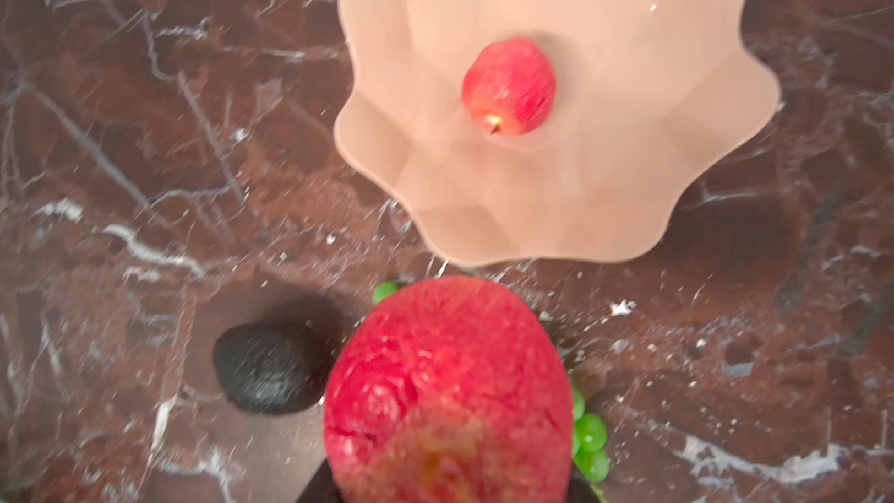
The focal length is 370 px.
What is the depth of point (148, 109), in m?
0.343
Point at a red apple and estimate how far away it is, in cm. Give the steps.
Pixel: (509, 80)
Edges: (478, 56), (544, 121)
Size in the image = √((544 - 478)² + (121 - 56)²) = 93 px
True size ≈ 5.7 cm
Distance from the camera = focal length · true size / size in the image = 370 · 5.7 / 93 = 22.7 cm
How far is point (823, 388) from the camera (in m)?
0.228
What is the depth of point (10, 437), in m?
0.326
